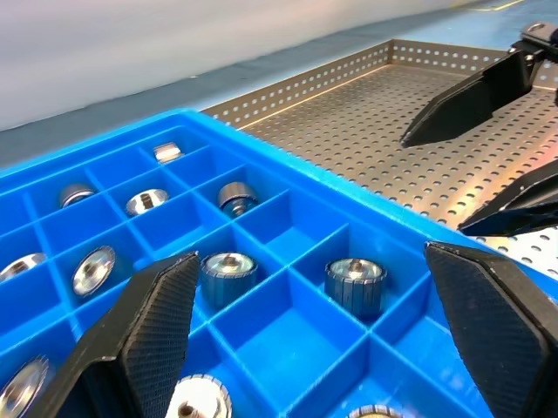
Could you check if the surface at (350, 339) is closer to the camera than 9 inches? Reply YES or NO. YES.
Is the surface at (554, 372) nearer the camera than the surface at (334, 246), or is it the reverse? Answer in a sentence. Between the surface at (334, 246) and the surface at (554, 372), the nearer to the camera turns out to be the surface at (554, 372).
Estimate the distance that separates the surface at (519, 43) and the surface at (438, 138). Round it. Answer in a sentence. Between the surface at (519, 43) and the surface at (438, 138), the distance is 3 inches.
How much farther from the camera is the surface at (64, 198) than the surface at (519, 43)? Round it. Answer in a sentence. Seen from the camera, the surface at (64, 198) lies further off than the surface at (519, 43) by about 3 inches.
